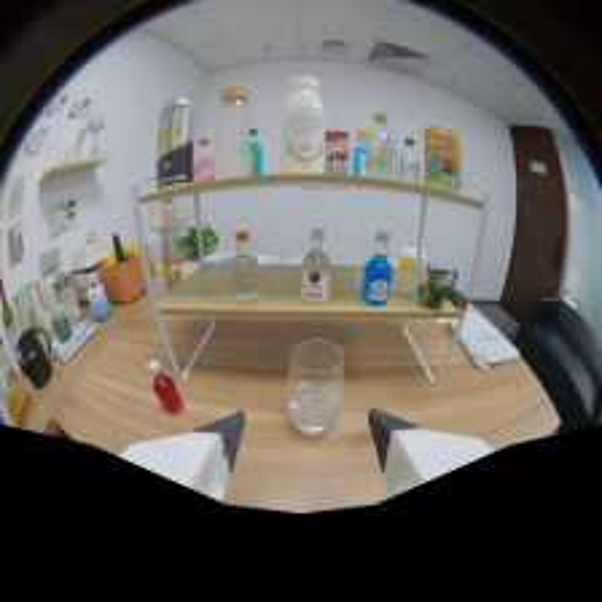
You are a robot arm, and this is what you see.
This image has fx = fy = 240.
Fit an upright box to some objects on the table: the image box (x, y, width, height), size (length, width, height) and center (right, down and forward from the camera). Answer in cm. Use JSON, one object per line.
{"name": "small red bottle", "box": [148, 360, 35, 54], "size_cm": [3.4, 2.7, 9.8], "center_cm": [-20.5, 14.0, 29.6]}
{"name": "clear drinking glass", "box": [288, 339, 56, 96], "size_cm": [6.6, 6.4, 13.3], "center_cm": [1.7, 12.5, 28.7]}

